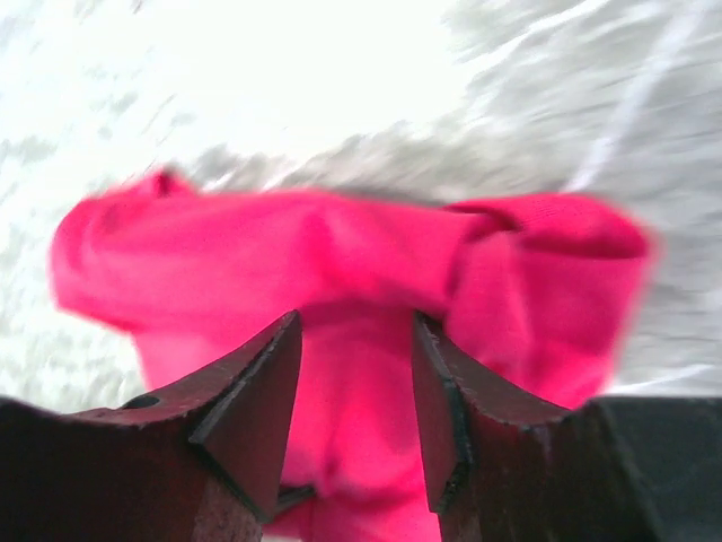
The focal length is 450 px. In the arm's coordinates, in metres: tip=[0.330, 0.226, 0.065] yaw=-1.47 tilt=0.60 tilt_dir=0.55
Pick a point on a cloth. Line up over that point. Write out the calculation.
Cloth: at (530, 279)
Spot straight below the gripper: (368, 304)
Offset right in the picture ≈ 0.056 m
Offset up in the picture ≈ 0.009 m
Picture right, in the arm's axes = (cos(yaw), sin(yaw)) = (cos(-1.47), sin(-1.47)) = (0.101, -0.995)
Picture up, in the arm's axes = (-sin(yaw), cos(yaw)) = (0.995, 0.101)
Move = offset right * picture right + offset up * picture up = 0.056 * (0.101, -0.995) + 0.009 * (0.995, 0.101) = (0.015, -0.055) m
Goal = tip + move = (0.330, 0.226) + (0.015, -0.055) = (0.345, 0.171) m
Length of the move = sqrt(0.015^2 + (-0.055)^2) = 0.057 m
Lined up already (within 0.02 m)? 0.057 >= 0.02, so no
